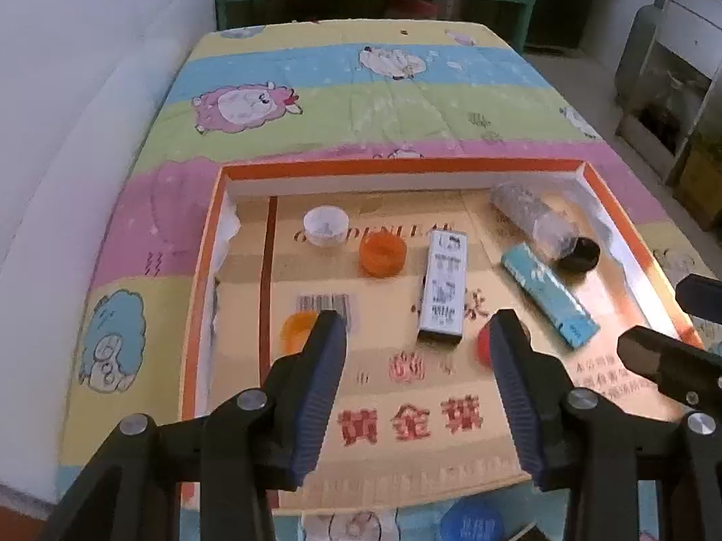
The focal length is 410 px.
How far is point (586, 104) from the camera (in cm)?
170.5
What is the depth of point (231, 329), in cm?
21.3
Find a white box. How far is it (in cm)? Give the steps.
Position in the image: (444, 285)
Opposite edges: (423, 283), (466, 288)
Size in the image = sqrt((466 - 423)^2 + (288 - 283)^2) = 43 px
Physical size: about 2.6 cm
Depth = focal length * physical size / size in the image = 410 * 2.6 / 43 = 24.8 cm
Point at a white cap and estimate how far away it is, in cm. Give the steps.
Position in the image: (325, 225)
Opposite edges: (302, 226), (349, 226)
Size in the image = 349 - 302 = 47 px
Physical size: about 3.2 cm
Depth = focal length * physical size / size in the image = 410 * 3.2 / 47 = 27.9 cm
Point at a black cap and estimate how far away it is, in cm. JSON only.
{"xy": [579, 254], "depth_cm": 27.8}
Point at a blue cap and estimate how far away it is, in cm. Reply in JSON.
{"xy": [470, 526], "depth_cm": 14.9}
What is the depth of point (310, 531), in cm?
14.6
